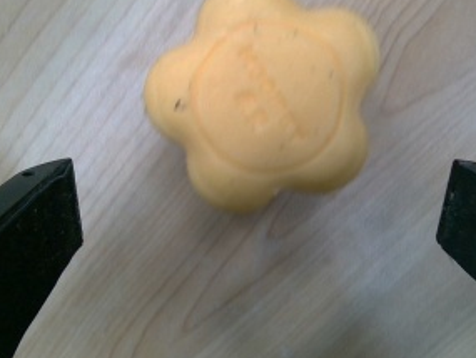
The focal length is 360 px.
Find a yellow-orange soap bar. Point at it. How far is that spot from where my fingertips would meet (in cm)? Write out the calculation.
Where the fingertips would meet: pixel (252, 172), depth ≈ 11.2 cm
Yellow-orange soap bar: pixel (256, 91), depth ≈ 8.8 cm
Ahead = object depth - fingertip depth = 8.8 - 11.2 = -2.4 cm
Right of the fingertips ≈ -0.1 cm
Down from the fingertips ≈ -2.0 cm
Total distance = √(ahead² + right² + down²) = √((-2.4)² + (-0.1)² + (-2.0)²) = 3.1 cm
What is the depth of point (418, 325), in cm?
13.6
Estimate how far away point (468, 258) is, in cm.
8.1
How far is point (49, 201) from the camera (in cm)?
7.6
